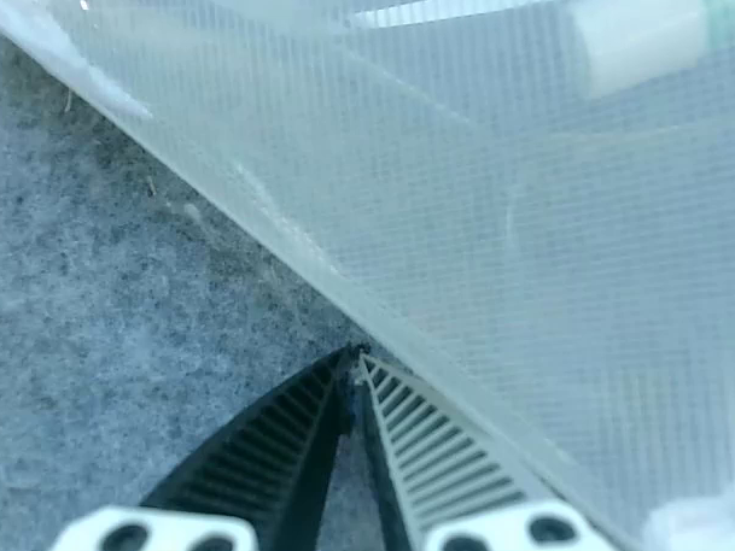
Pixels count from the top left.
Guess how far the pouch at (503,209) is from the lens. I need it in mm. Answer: 124 mm
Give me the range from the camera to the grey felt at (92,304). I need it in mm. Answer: 133 mm
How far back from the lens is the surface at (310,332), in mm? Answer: 126 mm
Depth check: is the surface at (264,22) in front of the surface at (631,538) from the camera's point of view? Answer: no
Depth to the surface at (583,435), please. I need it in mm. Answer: 117 mm
